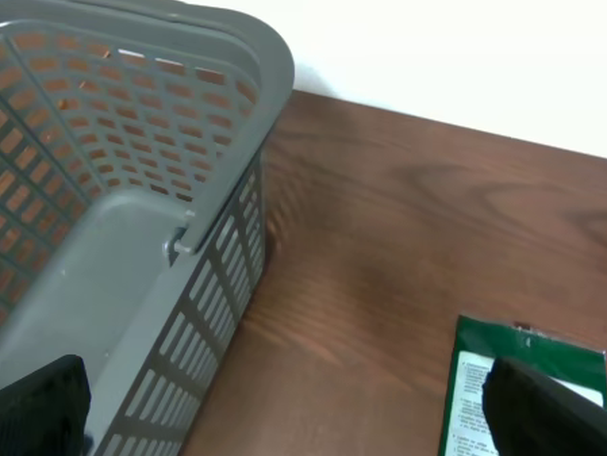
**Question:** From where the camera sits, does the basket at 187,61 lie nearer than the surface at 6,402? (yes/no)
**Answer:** no

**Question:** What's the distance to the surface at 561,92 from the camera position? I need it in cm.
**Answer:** About 51 centimeters.

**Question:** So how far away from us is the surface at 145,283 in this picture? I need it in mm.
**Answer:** It's roughly 487 millimeters from the lens.

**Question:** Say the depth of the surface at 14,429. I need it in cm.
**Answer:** Depth: 7 centimeters.

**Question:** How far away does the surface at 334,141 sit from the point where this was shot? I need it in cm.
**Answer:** It's roughly 59 centimeters from the lens.

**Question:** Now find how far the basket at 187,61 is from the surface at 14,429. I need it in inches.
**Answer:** About 12 inches apart.

